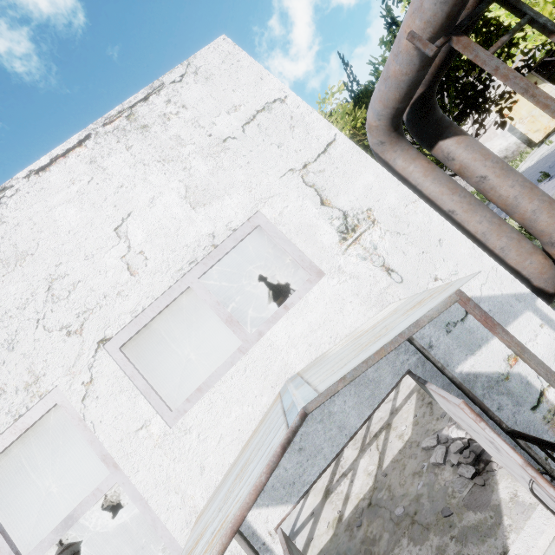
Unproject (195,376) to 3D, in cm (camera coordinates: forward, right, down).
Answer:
(2048, -605, 733)

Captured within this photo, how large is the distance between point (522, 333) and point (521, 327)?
0.26 ft

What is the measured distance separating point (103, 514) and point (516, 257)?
46.1 feet

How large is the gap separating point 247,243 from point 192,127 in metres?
6.25

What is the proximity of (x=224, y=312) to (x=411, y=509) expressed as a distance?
186 inches

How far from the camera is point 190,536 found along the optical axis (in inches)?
104

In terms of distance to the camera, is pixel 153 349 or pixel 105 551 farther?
pixel 153 349

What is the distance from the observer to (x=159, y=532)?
3.05 metres

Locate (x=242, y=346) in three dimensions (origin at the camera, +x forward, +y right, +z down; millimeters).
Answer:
(3551, -449, 882)

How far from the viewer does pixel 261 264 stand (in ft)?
47.5

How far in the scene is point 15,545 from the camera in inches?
119

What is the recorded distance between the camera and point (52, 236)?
3.79 meters

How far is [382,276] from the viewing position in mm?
3799

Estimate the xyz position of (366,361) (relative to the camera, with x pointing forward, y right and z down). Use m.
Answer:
(2.02, 0.65, 0.61)

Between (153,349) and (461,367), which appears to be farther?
(153,349)

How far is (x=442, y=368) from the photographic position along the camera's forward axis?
3.40m

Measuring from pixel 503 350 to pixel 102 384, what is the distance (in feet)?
16.6

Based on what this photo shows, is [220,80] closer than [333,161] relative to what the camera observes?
No

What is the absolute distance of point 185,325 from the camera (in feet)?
40.6

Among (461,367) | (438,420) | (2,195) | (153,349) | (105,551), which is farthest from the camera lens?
(153,349)

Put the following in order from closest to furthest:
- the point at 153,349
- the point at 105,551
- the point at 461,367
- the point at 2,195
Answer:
the point at 461,367 → the point at 2,195 → the point at 105,551 → the point at 153,349

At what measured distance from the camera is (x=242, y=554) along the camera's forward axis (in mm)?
2990

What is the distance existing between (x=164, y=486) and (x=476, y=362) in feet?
13.3
